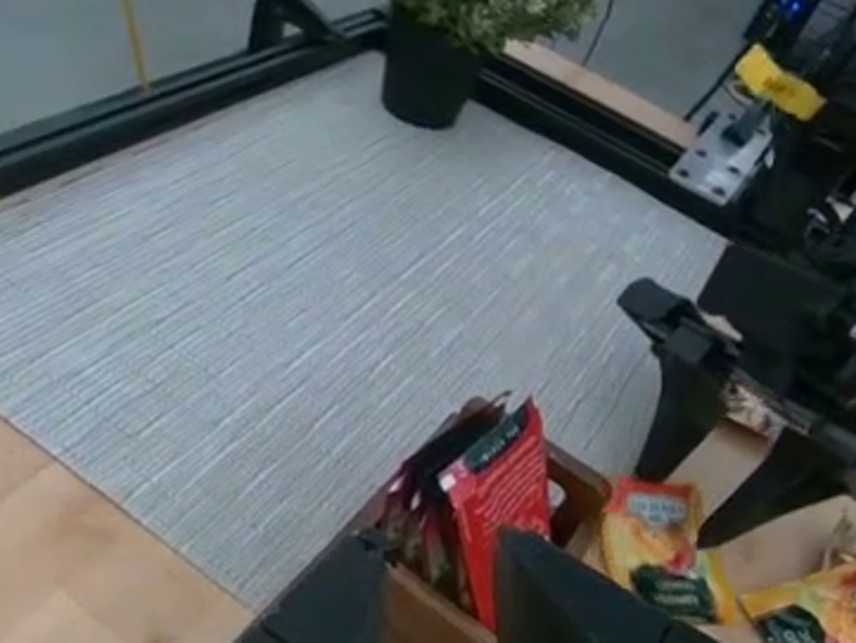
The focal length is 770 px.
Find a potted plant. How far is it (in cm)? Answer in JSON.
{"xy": [458, 17], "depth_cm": 49.0}
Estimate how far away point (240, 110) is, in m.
0.549
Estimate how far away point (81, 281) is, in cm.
40.0
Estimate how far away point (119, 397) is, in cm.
35.6
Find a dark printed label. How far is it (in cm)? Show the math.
Position in the image: (684, 589)
Edge pixels: (631, 582), (713, 605)
Apparent size = sqrt((713 - 631)^2 + (605 - 582)^2) = 85 px
Actual size ≈ 4.0 cm
Depth = focal length * actual size / apparent size = 770 * 4.0 / 85 = 36.2 cm
